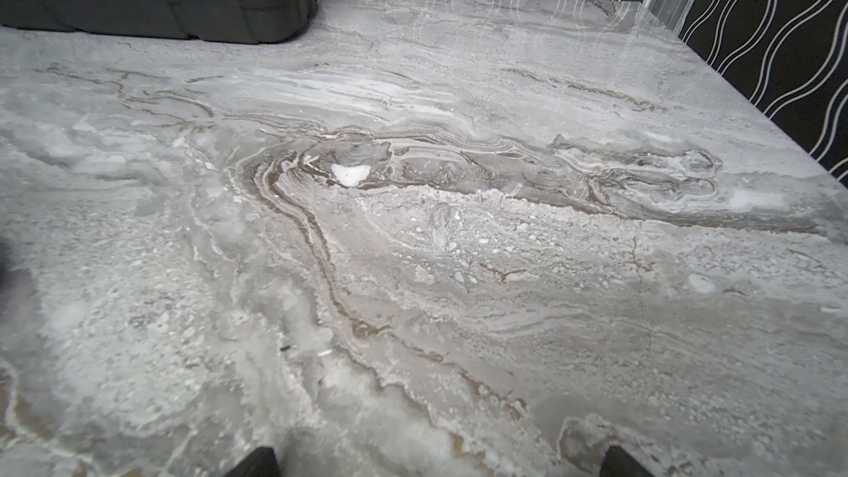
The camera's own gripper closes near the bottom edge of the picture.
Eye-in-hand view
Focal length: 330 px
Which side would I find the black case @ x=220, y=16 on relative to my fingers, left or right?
Left.
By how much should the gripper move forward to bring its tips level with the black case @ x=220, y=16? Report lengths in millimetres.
232 millimetres.
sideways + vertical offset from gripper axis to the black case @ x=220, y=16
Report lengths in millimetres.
Left by 163 millimetres, up by 140 millimetres.
